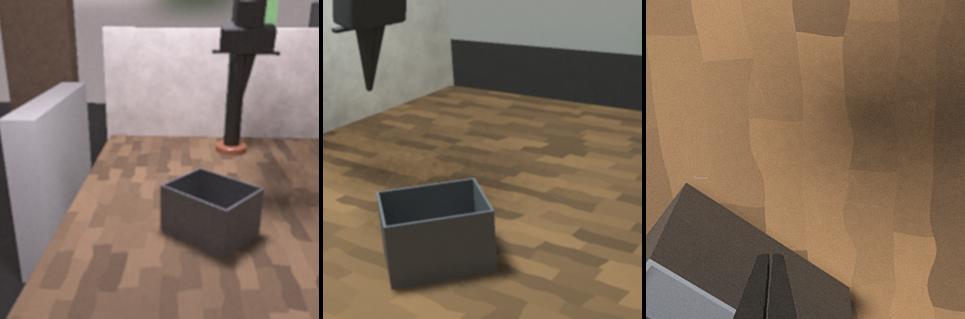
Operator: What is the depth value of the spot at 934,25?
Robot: 335 mm.
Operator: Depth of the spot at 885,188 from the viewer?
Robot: 381 mm.
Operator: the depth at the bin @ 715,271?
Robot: 328 mm.
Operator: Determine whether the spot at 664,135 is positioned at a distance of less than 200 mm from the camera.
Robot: No.
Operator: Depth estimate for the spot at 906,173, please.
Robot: 376 mm.
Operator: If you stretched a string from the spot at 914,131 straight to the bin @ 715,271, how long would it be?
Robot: 152 mm.
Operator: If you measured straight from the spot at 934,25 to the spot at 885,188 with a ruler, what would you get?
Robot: 112 mm.
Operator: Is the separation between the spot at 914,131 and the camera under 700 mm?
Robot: Yes.
